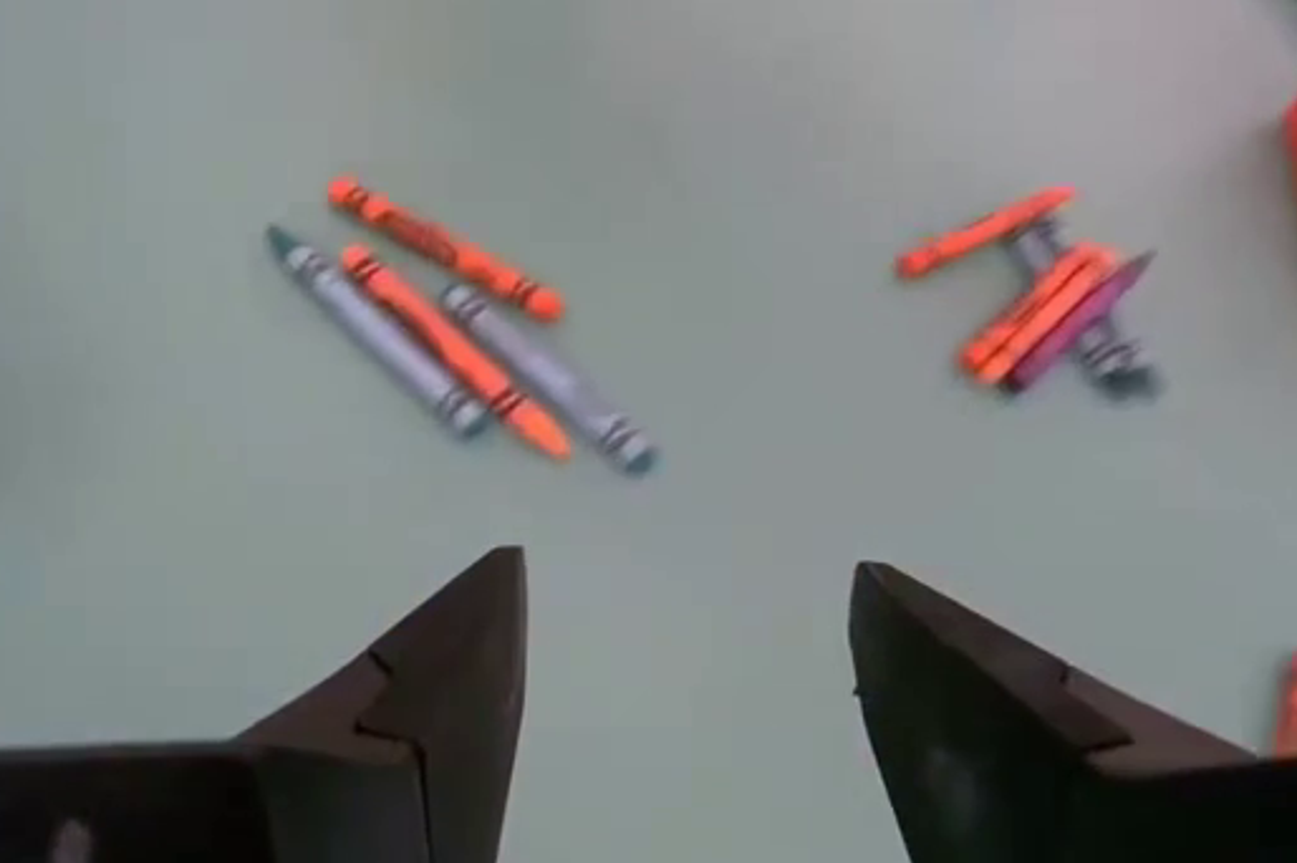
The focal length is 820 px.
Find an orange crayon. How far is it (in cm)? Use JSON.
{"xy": [427, 238], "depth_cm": 25.7}
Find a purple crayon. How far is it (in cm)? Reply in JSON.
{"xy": [1096, 306], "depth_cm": 31.1}
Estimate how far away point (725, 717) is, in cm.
22.5
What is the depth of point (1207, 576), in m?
0.291
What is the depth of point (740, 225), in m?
0.301
